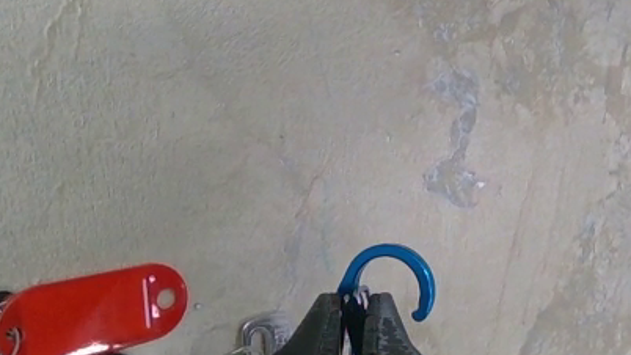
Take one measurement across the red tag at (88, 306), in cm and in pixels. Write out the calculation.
Physical size ≈ 2.1 cm
Opposite edges: (83, 278), (98, 353)
Apparent size = √((98 − 83)² + (353 − 278)²) = 76 px
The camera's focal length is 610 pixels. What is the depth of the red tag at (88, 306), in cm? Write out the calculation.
Depth = focal length × physical size ÷ apparent size = 610 × 2.1 ÷ 76 = 16.9 cm
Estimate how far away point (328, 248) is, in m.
0.21
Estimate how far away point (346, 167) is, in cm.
21.8
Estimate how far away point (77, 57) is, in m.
0.16
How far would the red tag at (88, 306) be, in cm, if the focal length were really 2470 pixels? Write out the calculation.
Depth = focal length × physical size ÷ apparent size = 2470 × 2.1 ÷ 76 = 68.2 cm
